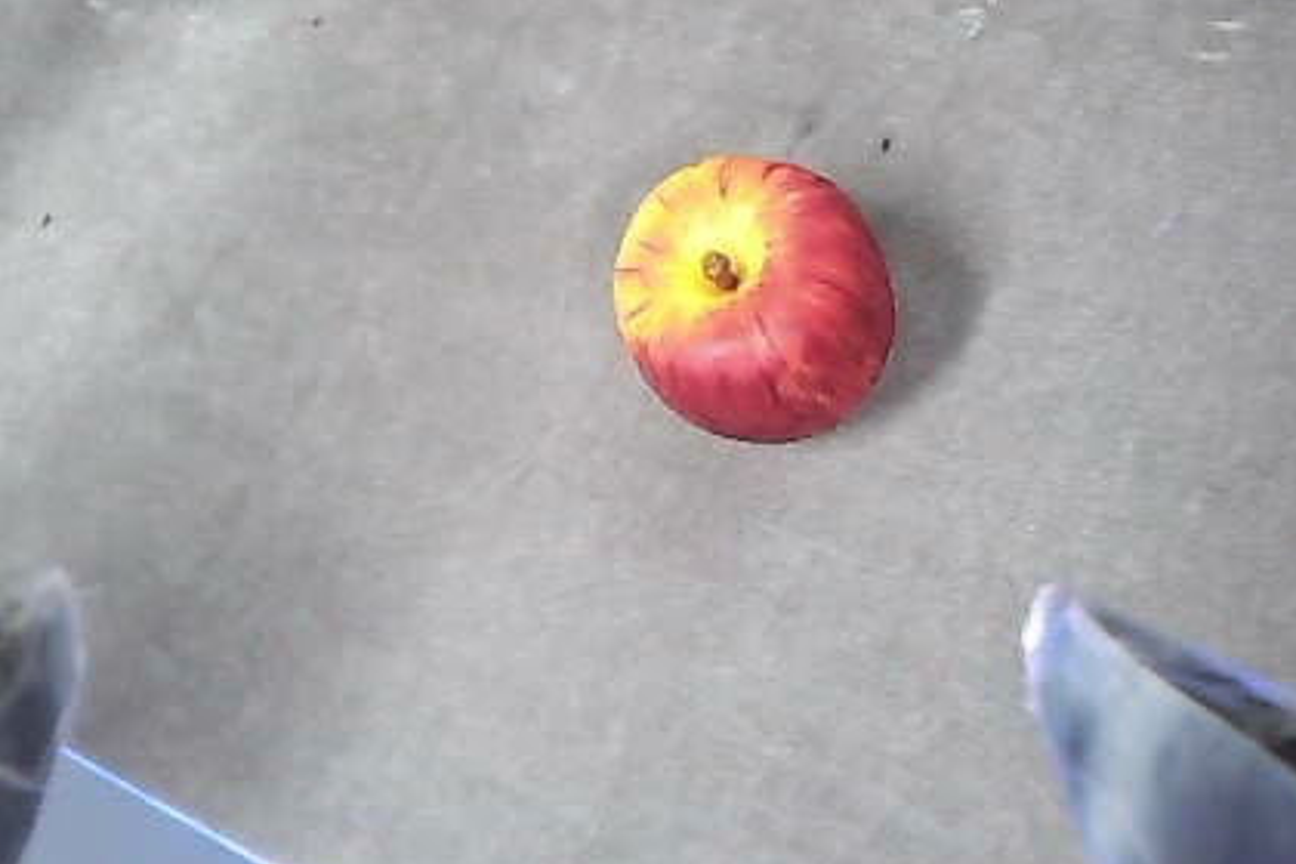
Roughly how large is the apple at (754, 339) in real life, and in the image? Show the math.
Physical span ≈ 7.0 cm
Opposite edges: (754, 158), (754, 439)
Span in the image = 439 − 158 = 281 px
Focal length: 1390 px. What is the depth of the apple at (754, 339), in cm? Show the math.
Depth = focal length × physical span / span in the image = 1390 × 7.0 / 281 = 34.6 cm
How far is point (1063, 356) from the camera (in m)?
0.37
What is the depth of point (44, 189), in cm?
51.7
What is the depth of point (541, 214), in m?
0.44
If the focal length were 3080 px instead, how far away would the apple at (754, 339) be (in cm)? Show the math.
Depth = focal length × physical span / span in the image = 3080 × 7.0 / 281 = 76.7 cm
